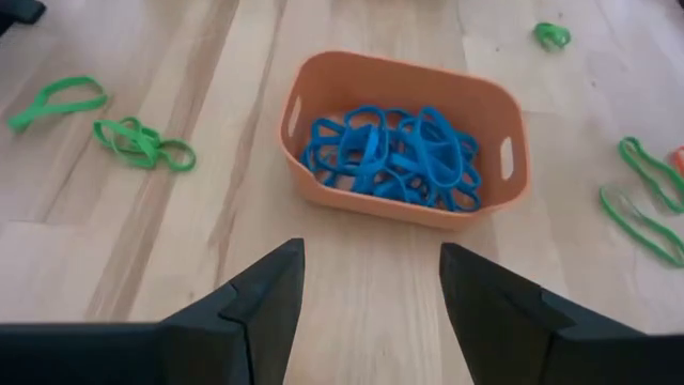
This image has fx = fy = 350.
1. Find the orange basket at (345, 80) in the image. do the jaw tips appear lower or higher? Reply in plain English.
In the image, the jaw tips appear lower than the orange basket at (345, 80).
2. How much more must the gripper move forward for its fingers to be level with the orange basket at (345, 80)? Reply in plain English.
The forward distance from the fingertips along the gripper's axis to the orange basket at (345, 80) is 17.6 centimetres.
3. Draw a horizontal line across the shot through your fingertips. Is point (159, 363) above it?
No.
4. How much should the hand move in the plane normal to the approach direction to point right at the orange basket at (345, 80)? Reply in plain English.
To center the orange basket at (345, 80) on the tool axis, the gripper moves 0.9 centimetres left and 4.4 centimetres up.
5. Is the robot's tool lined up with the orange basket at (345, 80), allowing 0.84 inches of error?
No.
